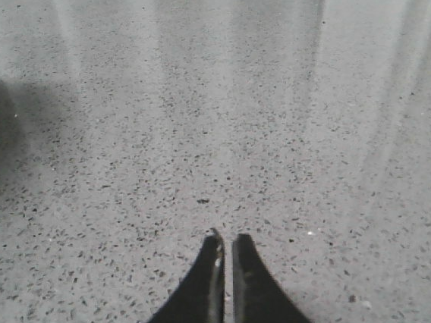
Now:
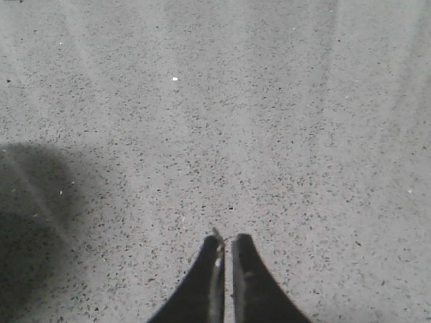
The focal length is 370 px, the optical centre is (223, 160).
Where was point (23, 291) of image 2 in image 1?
out of view
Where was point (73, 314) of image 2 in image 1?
[5, 212]
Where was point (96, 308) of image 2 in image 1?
[34, 208]
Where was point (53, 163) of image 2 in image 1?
[13, 93]
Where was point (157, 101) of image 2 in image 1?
[135, 55]
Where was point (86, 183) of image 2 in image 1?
[46, 109]
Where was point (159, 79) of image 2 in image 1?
[140, 41]
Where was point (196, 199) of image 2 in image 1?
[167, 125]
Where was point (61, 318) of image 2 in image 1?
out of view
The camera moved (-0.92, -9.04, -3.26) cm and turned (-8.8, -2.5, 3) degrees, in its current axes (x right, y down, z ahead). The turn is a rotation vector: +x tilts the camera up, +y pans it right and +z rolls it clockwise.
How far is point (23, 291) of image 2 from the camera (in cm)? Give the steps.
Same point in image 1: out of view, so can't triangulate
Depth by eye ≈ 23.9 cm
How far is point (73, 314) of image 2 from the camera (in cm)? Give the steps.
Same point in image 1: (5, 212)
Lens distortion: small
Corrected for the turn = (5, 212) rotated by (8.8, 2.5, -3) degrees = (30, 165)
Parallax in y = 165 - 314 = -149 px
Pixels from centre = 165 - 160 = 5 px
Depth = (focal length × move down - pixels from centre × move ahead) / parallax = (370 × (-9.04) - 5 × (-3.26)) / (-149) = (-3344.8 - (-16.3)) / (-149) = -3328.5 / (-149) = 22.3 cm
